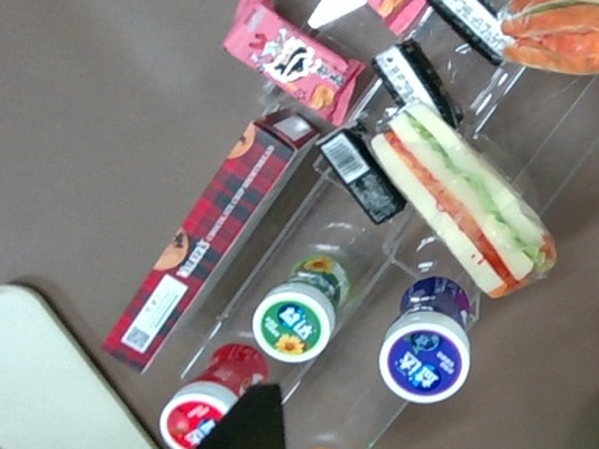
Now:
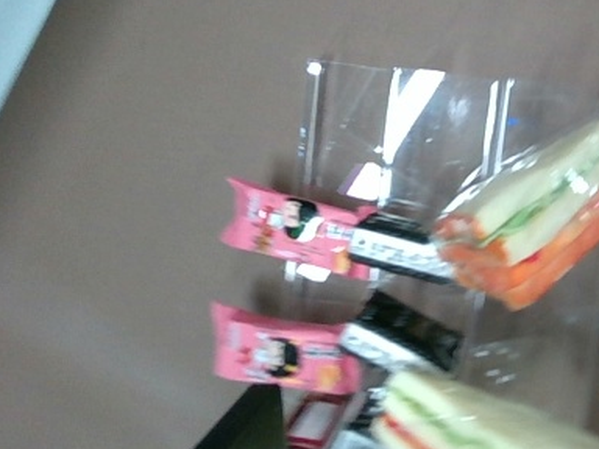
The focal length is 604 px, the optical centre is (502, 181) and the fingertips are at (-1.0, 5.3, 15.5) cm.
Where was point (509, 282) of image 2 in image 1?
[589, 48]
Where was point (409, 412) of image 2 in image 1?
[416, 135]
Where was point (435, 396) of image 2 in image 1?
[448, 131]
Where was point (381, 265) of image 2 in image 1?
[445, 13]
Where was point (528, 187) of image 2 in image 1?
out of view
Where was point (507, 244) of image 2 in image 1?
out of view
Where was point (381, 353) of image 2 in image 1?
[405, 84]
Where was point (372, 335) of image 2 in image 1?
[405, 65]
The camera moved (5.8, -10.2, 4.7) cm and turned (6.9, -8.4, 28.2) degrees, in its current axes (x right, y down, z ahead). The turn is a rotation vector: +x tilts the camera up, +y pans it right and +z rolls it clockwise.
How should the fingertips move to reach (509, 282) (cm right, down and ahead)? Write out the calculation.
In image 1: (589, 48)
Lens distortion: small
Without the rotation = (589, 48) rotated by (-6.9, 8.4, -28.2) degrees = (619, 71)
Disparity in y = 71 - 282 = -211 px
Pixels from centre = 71 - 181 = -110 px
Depth = (focal length * move down - pixels from centre * move ahead) / disparity = (604 * (-10.2) - (-110) * 4.7) / (-211) = (-6160.8 - (-517)) / (-211) = -5643.8 / (-211) = 26.7 cm
Right of the camera = (x - centre x) * depth / focal length = (509 - 502) * 26.7 / 604 = 0.3 cm
Down from the camera = (y - centre y) * depth / focal length = (282 - 181) * 26.7 / 604 = 4.5 cm
Offset = (right, down, depth) - fingertips = (0.3, 4.5, 26.7) - (-1.0, 5.3, 15.5) = (1.3, -0.8, 11.2) cm
If I closed now, would that point be between the fingertips? no
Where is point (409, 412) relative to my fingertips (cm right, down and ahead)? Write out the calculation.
In image 1: (416, 135)
Lens distortion: small
Without the rotation = (416, 135) rotated by (-6.9, 8.4, -28.2) degrees = (508, 230)
Disparity in y = 230 - 412 = -182 px
Pixels from centre = 230 - 181 = 49 px
Depth = (focal length * move down - pixels from centre * move ahead) / disparity = (604 * (-10.2) - 49 * 4.7) / (-182) = (-6160.8 - 230.3) / (-182) = -6391.1 / (-182) = 35.1 cm
Right of the camera = (x - centre x) * depth / focal length = (409 - 502) * 35.1 / 604 = -5.4 cm
Down from the camera = (y - centre y) * depth / focal length = (412 - 181) * 35.1 / 604 = 13.4 cm
Offset = (right, down, depth) - fingertips = (-5.4, 13.4, 35.1) - (-1.0, 5.3, 15.5) = (-4.4, 8.1, 19.6) cm
If I closed now, would that point be between the fingertips? no
